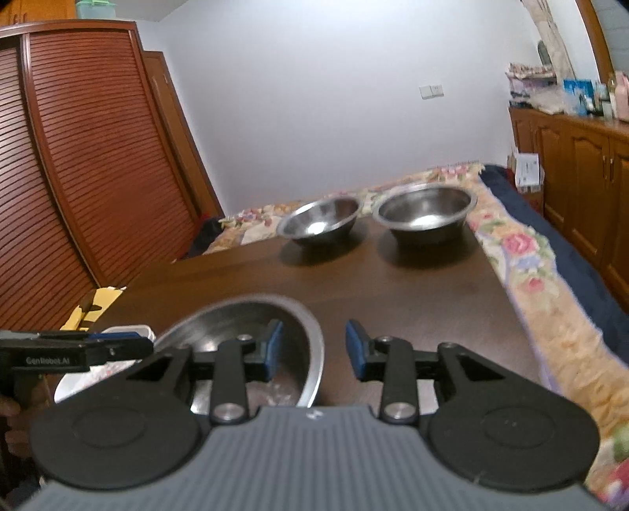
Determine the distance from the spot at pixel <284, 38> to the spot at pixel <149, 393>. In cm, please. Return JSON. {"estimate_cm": 240.7}
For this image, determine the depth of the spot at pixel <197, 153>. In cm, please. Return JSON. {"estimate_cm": 228.3}
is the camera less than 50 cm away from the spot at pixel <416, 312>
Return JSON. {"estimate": true}
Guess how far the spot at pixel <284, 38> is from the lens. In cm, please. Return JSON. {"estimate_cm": 174.6}
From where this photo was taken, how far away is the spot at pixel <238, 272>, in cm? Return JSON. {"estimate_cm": 42.7}
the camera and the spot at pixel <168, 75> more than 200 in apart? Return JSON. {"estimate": false}
